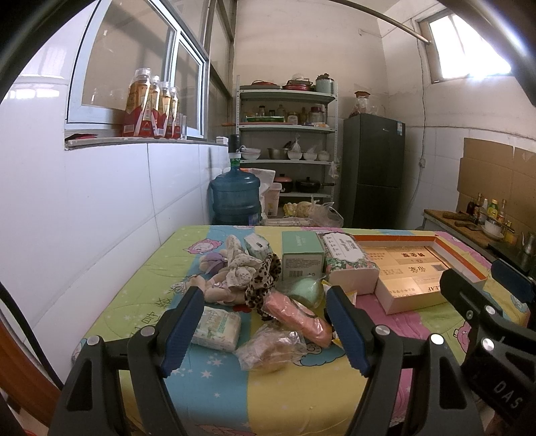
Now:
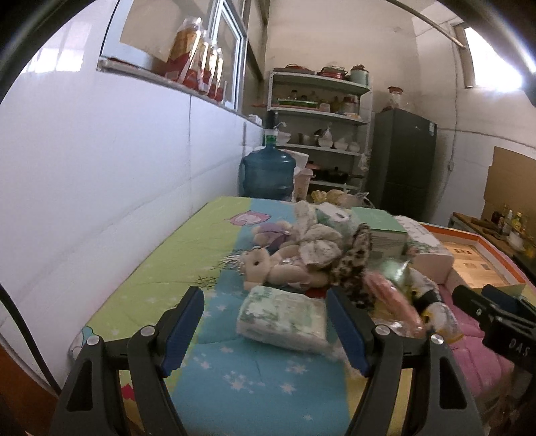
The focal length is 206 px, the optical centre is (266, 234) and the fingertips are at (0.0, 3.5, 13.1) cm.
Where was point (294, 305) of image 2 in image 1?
[214, 318]
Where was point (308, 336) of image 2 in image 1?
[219, 339]
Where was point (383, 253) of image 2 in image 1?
[302, 271]
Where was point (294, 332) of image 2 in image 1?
[209, 336]
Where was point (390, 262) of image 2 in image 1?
[304, 280]
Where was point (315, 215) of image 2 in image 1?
[242, 245]
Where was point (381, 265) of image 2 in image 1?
[295, 283]
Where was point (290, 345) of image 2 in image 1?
[209, 345]
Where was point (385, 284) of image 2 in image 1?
[273, 303]
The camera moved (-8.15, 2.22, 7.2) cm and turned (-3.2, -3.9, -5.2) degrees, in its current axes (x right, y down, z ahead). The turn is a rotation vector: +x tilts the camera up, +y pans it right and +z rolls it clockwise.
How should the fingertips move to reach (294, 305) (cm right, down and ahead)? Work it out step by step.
Same point in image 1: (214, 318)
Lens distortion: too large to triangulate
Depth by eye ≈ 17.2 cm
Right of the camera ≈ 2.5 cm
Down from the camera ≈ 6.2 cm
Offset = (right, down, depth) - fingertips = (2.5, 6.2, 17.2) - (0.0, 3.5, 13.1) = (2.5, 2.7, 4.1) cm
Would closing now pinch that exact spot? no
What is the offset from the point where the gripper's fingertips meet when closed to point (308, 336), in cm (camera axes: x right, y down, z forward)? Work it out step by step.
Same point in image 1: (219, 339)
Lens distortion: too large to triangulate
Depth by eye ≈ 14.6 cm
Right of the camera ≈ 3.4 cm
Down from the camera ≈ 8.0 cm
Offset = (right, down, depth) - fingertips = (3.4, 8.0, 14.6) - (0.0, 3.5, 13.1) = (3.4, 4.5, 1.5) cm
Would closing now pinch that exact spot? no
